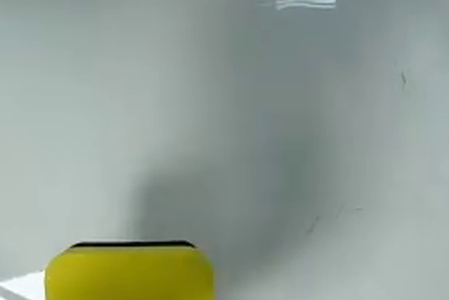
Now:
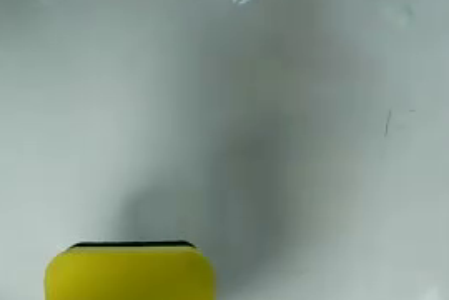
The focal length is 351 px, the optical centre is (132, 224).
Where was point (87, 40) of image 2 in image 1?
out of view
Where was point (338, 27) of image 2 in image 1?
[294, 96]
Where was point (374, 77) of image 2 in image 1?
[322, 164]
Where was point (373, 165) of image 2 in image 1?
[282, 267]
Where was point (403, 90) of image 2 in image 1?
[356, 183]
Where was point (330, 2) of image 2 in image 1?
[295, 62]
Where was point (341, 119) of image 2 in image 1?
[257, 211]
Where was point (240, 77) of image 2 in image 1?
[145, 151]
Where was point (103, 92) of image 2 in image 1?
[2, 150]
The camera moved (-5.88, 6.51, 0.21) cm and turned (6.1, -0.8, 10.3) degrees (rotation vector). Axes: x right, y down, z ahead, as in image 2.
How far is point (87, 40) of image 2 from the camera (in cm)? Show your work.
Same point in image 1: out of view, so can't triangulate
Depth by eye ≈ 18.7 cm
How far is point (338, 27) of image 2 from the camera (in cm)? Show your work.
Same point in image 1: (294, 96)
Lens distortion: too large to triangulate
Depth by eye ≈ 18.4 cm
